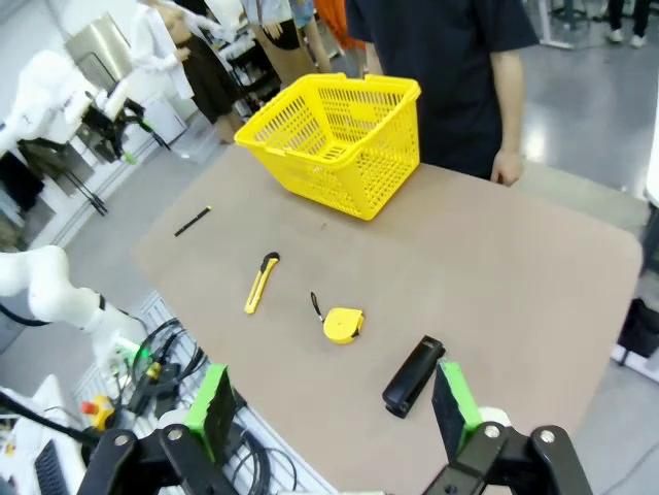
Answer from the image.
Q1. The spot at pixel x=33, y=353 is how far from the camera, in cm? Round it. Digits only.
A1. 264

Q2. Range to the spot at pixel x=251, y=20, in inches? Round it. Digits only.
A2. 72

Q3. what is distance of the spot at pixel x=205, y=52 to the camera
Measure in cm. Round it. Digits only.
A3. 206

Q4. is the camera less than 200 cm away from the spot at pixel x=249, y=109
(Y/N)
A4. N

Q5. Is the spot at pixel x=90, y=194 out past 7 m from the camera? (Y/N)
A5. N

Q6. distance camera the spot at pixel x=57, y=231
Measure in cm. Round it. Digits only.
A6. 341

